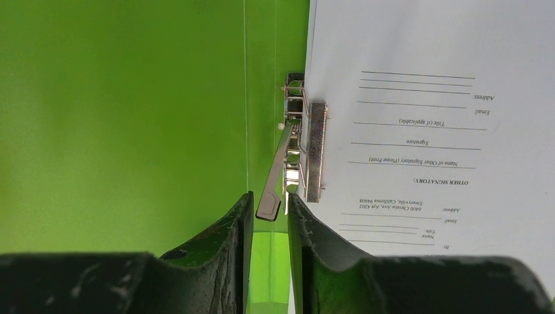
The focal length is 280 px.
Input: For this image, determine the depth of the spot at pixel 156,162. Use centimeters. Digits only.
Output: 19.5
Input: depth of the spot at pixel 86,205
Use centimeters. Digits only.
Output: 20.9
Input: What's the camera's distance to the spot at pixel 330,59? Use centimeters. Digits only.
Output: 16.8
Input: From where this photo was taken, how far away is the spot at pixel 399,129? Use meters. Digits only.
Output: 0.181
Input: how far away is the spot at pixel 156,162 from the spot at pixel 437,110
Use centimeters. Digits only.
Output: 18.8
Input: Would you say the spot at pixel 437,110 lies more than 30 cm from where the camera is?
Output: no
